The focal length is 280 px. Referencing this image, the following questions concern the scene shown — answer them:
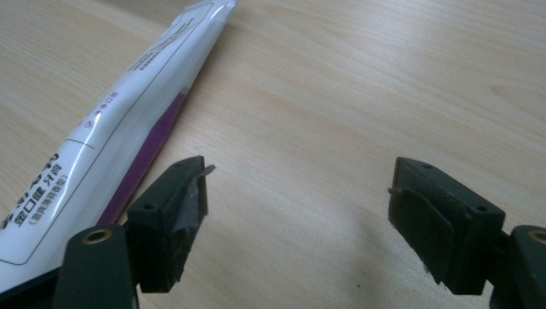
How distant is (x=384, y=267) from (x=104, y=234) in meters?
0.103

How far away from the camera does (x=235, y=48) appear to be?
0.177 metres

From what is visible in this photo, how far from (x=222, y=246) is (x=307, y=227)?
0.124 feet

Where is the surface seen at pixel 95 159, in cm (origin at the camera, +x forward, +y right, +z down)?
(10.8, -6.9, 0.2)

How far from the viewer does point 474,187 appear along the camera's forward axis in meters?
0.130

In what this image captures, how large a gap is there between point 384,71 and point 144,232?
0.505ft

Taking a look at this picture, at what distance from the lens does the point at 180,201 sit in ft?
0.236

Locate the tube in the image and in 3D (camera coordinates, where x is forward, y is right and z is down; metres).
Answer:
(129, 110), at (0.120, -0.062, -0.019)

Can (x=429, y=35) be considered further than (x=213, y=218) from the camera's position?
Yes

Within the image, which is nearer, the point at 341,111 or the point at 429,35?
the point at 341,111

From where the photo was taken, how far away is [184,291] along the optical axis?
0.113 m

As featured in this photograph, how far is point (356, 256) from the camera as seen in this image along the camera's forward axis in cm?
11.7

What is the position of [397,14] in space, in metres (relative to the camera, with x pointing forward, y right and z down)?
(0.188, 0.084, -0.094)

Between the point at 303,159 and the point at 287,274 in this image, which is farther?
the point at 303,159

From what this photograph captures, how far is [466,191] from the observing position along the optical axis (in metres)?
0.070

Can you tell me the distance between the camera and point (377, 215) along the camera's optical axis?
12.5 centimetres

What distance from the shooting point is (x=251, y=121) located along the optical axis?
151mm
